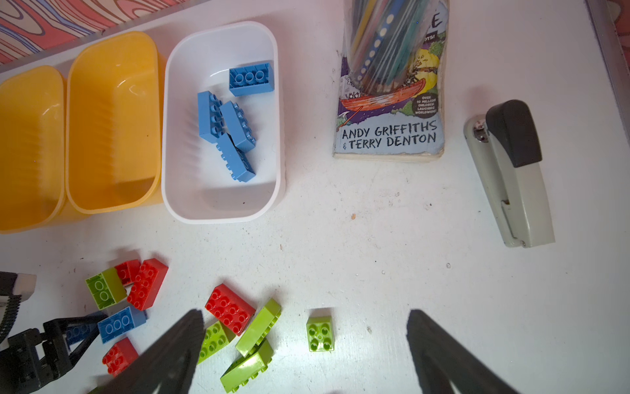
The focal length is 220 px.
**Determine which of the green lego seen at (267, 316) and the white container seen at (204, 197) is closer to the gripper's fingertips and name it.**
the green lego

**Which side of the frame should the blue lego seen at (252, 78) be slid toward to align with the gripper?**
right

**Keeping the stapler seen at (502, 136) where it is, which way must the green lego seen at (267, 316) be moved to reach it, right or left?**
right

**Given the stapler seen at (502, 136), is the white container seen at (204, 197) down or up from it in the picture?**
down

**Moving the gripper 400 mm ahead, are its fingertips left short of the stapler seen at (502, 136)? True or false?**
false

